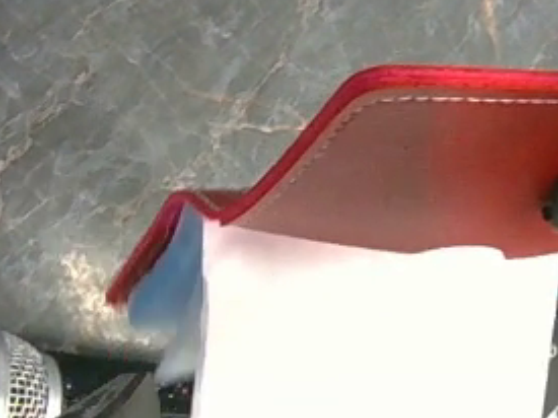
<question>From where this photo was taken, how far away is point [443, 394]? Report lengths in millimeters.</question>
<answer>Approximately 203 millimeters.</answer>
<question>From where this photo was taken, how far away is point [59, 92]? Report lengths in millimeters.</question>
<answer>Approximately 323 millimeters.</answer>
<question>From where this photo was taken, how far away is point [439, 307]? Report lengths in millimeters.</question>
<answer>Approximately 196 millimeters.</answer>
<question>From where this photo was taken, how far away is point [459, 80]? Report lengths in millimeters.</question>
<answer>Approximately 121 millimeters.</answer>
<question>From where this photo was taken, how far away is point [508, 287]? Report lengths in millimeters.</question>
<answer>Approximately 202 millimeters.</answer>
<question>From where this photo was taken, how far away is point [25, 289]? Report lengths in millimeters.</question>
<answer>Approximately 320 millimeters.</answer>
